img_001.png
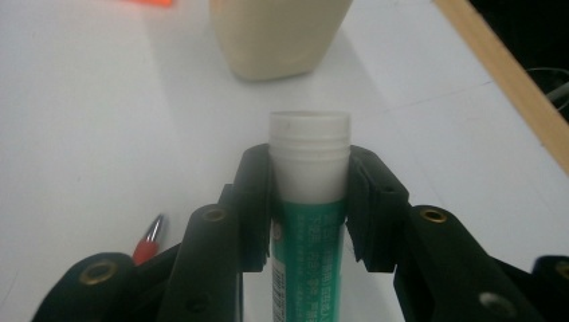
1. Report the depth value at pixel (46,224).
roughly 15.8 cm
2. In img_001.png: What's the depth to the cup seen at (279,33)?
roughly 18.5 cm
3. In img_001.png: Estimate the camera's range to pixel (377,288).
roughly 18.8 cm
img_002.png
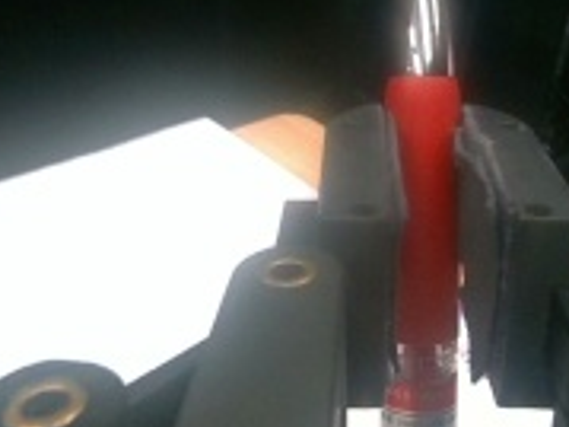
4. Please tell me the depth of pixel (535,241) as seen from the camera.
roughly 7.5 cm
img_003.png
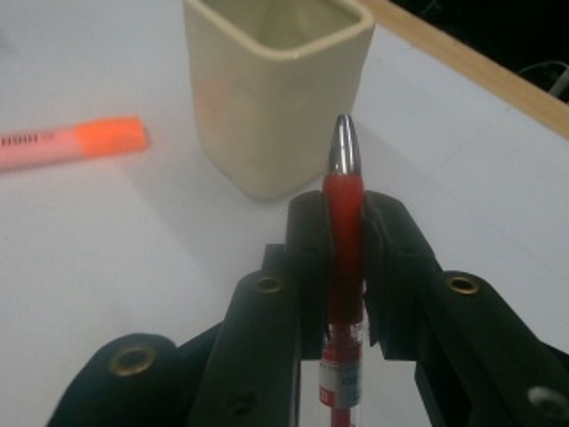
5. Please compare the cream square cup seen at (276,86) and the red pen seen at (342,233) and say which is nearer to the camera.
the red pen
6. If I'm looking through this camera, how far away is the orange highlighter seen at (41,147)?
roughly 25.2 cm
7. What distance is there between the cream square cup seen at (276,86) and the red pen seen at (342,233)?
roughly 10.5 cm
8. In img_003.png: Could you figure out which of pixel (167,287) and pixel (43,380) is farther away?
pixel (167,287)
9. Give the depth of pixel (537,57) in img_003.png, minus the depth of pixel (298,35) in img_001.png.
123.8 cm
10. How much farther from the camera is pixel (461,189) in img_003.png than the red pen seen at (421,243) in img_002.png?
18.2 cm
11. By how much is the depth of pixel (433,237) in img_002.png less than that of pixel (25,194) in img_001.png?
6.0 cm
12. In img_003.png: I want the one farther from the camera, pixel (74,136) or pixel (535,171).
pixel (535,171)
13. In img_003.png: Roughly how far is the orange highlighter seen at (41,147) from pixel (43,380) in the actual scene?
roughly 14.2 cm
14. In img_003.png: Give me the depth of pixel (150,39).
roughly 35.4 cm
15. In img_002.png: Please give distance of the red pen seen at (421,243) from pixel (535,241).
roughly 2.8 cm
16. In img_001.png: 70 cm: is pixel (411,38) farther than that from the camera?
no
